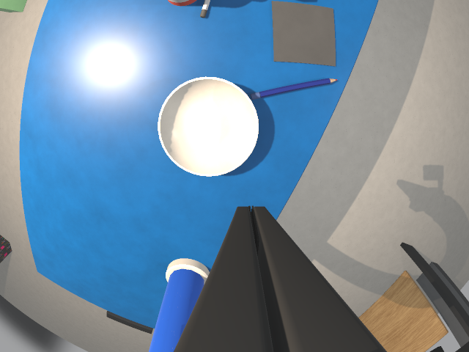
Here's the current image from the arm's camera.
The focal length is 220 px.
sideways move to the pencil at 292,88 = right 7.2 cm
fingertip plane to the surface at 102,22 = 21.5 cm
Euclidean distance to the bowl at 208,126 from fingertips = 21.6 cm
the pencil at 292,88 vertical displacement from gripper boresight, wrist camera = up 7.1 cm
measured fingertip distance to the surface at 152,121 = 25.3 cm
